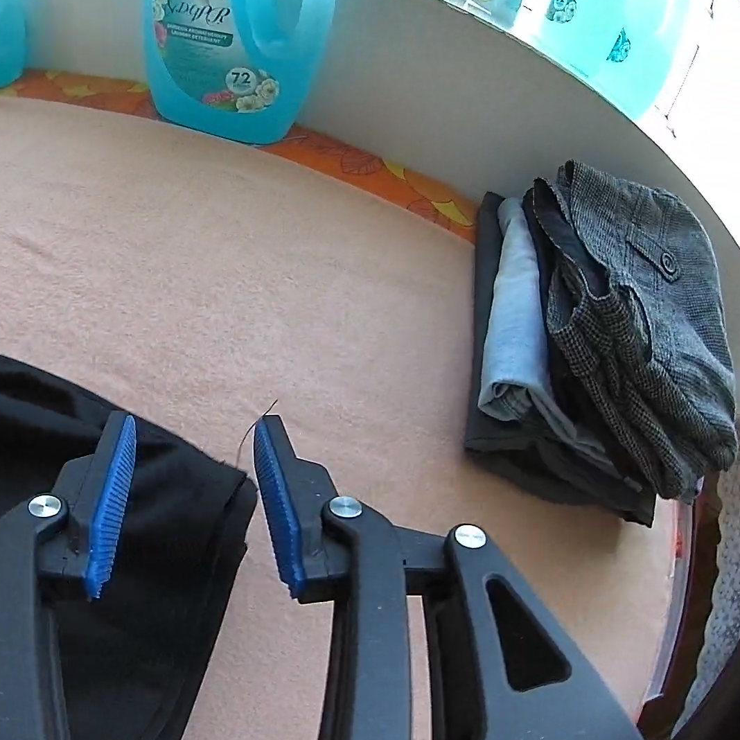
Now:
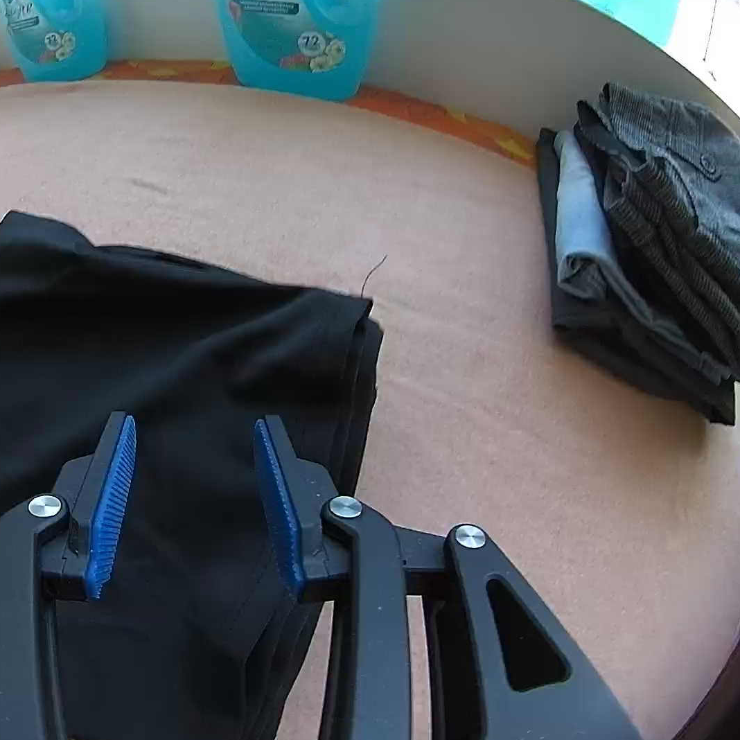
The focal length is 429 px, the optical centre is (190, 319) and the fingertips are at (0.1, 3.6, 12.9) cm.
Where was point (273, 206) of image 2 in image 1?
[164, 288]
